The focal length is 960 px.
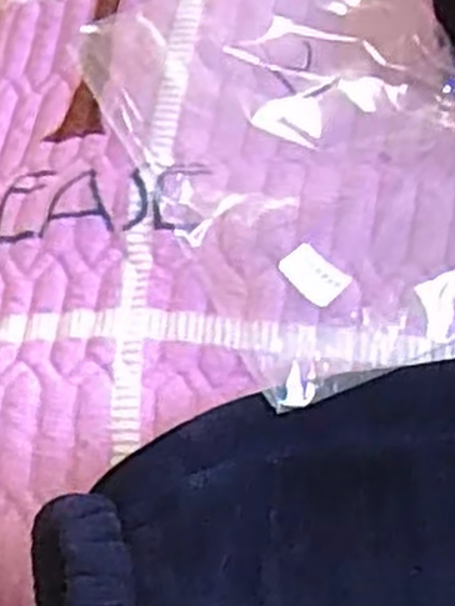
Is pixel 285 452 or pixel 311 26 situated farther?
pixel 311 26

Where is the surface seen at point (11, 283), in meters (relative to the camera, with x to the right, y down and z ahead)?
(-0.113, -0.010, 0.503)

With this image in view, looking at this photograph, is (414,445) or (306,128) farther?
(306,128)

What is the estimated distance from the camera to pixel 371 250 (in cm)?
46.7

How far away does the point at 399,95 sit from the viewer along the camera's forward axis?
1.600 ft

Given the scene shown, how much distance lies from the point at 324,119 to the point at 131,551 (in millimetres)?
249

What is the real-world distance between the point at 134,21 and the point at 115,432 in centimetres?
22.8

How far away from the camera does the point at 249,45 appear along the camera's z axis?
0.508 m

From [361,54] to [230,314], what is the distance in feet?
0.489

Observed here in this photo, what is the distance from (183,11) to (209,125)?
7.3 cm

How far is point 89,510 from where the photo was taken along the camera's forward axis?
365mm

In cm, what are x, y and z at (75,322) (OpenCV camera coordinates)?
(-7.5, 1.0, 47.4)

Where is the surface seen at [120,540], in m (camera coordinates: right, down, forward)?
(-0.040, 0.089, 0.356)

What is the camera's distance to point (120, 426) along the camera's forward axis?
434 mm

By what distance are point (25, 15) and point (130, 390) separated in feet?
0.900

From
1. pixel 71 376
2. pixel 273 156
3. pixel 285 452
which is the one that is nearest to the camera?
pixel 285 452

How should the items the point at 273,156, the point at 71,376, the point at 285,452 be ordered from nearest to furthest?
1. the point at 285,452
2. the point at 71,376
3. the point at 273,156

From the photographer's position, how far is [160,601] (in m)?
0.348

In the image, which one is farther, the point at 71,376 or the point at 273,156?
the point at 273,156

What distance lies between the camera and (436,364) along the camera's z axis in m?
0.439

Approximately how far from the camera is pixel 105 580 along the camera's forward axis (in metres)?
0.348

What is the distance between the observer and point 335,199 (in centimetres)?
47.9

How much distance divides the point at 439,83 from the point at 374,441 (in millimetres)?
188
